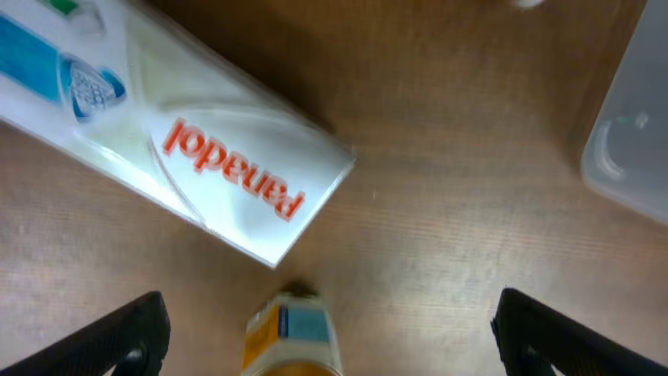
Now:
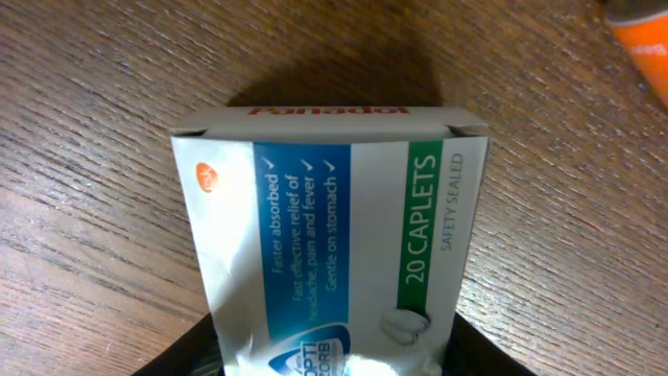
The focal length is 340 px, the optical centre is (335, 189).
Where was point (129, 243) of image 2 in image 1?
out of view
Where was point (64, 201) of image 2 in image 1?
out of view
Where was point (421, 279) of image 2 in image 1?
moved
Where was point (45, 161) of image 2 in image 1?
out of view
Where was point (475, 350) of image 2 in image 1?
on the gripper
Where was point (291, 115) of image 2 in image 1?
out of view
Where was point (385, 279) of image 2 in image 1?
out of view
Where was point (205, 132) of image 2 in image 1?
out of view
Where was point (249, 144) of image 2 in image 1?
out of view
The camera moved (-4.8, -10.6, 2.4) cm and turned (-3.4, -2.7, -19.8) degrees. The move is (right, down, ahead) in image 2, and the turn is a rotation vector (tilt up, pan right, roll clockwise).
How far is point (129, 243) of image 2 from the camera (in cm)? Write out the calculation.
Same point in image 1: out of view, so can't triangulate
Depth ≈ 9.6 cm
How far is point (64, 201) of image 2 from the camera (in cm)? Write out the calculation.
Same point in image 1: out of view, so can't triangulate
Depth ≈ 9.1 cm
